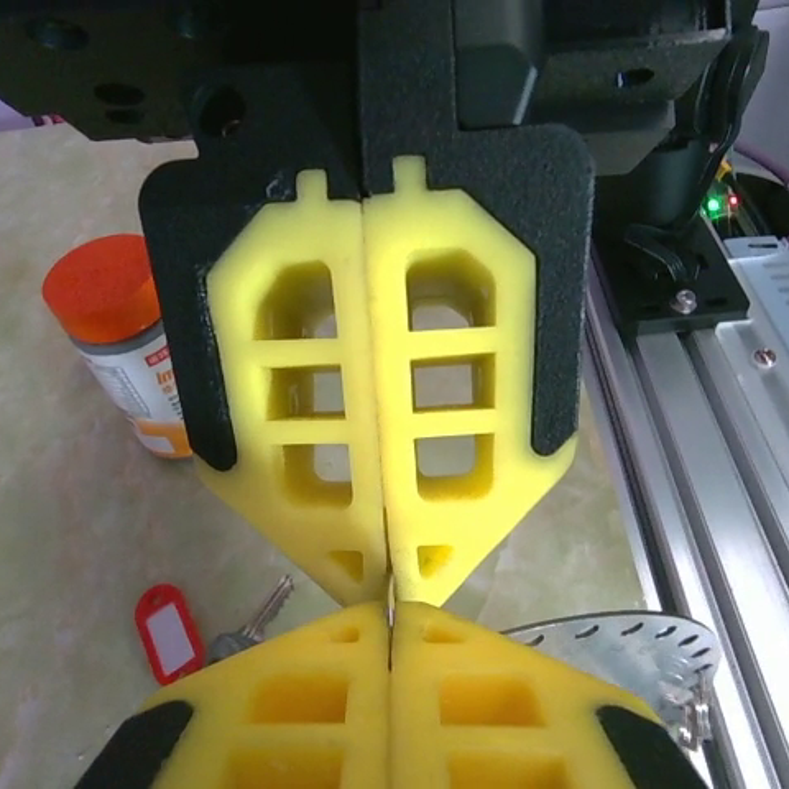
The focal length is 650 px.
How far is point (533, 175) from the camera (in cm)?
7.2
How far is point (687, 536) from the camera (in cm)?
28.0
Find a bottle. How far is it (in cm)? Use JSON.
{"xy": [99, 291], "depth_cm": 26.3}
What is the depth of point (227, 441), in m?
0.085
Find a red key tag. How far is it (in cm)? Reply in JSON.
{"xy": [165, 625], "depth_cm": 27.7}
